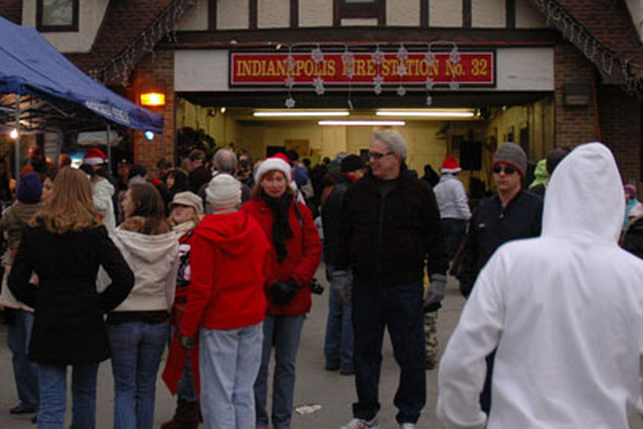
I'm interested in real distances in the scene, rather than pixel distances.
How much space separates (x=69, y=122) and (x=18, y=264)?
32.1ft

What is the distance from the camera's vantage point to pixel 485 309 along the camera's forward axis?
2.95 m

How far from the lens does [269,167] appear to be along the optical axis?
652 centimetres

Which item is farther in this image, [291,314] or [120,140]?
[120,140]

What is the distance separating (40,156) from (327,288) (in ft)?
14.6

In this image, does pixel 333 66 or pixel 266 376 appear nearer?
pixel 266 376

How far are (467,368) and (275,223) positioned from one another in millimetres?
3684

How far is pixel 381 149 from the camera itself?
6.30 metres

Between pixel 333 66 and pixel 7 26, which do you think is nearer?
pixel 7 26

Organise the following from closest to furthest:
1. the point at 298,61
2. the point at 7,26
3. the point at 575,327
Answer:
the point at 575,327 < the point at 7,26 < the point at 298,61

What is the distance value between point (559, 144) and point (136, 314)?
13.1m

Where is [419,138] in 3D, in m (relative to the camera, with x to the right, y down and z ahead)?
(2.32, -1.83, 23.68)

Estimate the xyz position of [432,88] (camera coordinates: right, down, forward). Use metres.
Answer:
(1.99, -2.27, 17.85)

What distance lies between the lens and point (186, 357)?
6.19m

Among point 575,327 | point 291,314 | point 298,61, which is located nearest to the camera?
point 575,327

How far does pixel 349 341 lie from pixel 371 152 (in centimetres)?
275

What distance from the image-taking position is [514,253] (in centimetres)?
299

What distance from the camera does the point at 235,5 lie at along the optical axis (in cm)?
1747

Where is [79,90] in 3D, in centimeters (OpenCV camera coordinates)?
(-299, -153, 1183)

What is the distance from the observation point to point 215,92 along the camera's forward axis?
17.7 metres

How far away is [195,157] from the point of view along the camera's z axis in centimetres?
1206

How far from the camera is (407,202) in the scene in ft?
20.7

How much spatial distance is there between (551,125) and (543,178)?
28.8 ft
